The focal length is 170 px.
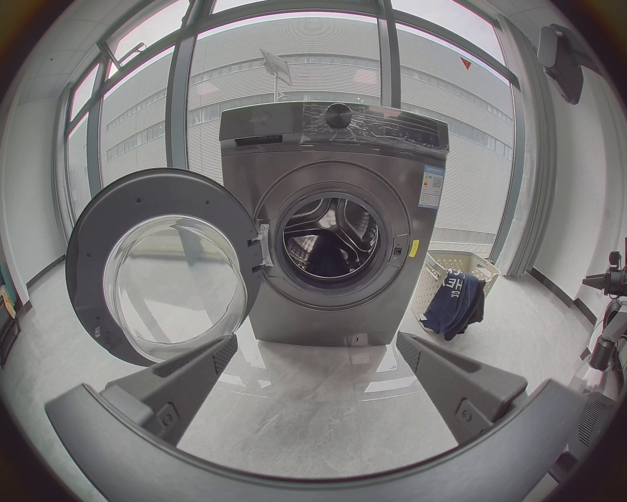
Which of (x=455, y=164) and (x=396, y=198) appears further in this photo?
(x=455, y=164)

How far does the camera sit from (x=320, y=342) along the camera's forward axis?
25.45 inches

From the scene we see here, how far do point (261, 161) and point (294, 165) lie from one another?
0.271 feet

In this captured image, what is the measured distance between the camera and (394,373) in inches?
21.41

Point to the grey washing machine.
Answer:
[340, 248]

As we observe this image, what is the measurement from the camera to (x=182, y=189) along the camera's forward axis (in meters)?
0.25

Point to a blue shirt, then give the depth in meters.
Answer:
(453, 307), 0.538 meters

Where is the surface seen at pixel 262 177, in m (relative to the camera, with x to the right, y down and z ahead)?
(-0.130, -0.181, 0.393)

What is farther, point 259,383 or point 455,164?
point 455,164

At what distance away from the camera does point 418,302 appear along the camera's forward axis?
0.78m

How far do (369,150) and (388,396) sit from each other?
0.77 m

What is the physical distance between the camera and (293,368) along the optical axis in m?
0.58

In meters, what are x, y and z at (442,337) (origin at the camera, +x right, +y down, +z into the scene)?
(0.632, 0.428, 0.660)

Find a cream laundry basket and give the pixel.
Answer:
[487, 265]

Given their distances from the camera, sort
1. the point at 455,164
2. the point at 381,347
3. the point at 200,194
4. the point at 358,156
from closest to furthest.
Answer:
1. the point at 200,194
2. the point at 358,156
3. the point at 381,347
4. the point at 455,164

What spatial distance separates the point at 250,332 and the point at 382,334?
582 millimetres

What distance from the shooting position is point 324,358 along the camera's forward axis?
62.5 centimetres

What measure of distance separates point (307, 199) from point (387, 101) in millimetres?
988

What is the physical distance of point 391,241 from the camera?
0.46m

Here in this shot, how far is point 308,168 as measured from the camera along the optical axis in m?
0.38
